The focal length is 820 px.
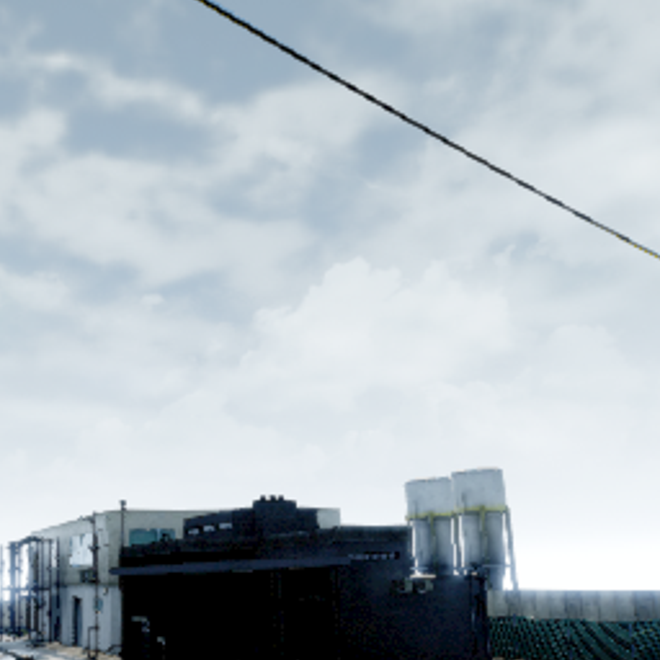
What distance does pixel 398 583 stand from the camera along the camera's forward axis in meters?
34.8

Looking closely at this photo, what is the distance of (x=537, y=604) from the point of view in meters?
51.9

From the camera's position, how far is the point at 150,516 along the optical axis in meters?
57.7

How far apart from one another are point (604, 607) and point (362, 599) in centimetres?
2021

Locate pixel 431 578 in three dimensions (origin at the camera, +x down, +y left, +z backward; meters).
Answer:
(11.24, -4.32, -36.22)

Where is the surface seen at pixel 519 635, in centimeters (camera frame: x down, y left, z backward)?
(1673, -996, -4427)

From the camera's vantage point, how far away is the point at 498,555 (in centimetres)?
6580

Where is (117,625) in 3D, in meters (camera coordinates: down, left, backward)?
(20.87, 14.98, -54.27)

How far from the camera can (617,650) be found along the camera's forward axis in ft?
129

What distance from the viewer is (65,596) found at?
64588mm

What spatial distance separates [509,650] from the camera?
44.7 meters

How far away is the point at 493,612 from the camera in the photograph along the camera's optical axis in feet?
180

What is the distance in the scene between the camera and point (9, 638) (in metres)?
73.5
